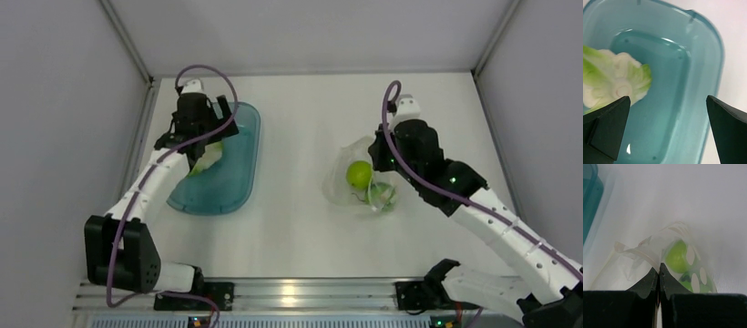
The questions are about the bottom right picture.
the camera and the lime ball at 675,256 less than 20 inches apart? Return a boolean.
true
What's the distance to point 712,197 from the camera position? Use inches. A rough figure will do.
roughly 16 inches
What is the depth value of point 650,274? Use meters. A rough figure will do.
roughly 0.11 meters
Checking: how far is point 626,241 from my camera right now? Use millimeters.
roughly 417 millimeters
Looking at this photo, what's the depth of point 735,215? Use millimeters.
roughly 375 millimeters
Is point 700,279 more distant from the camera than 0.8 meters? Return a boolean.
false
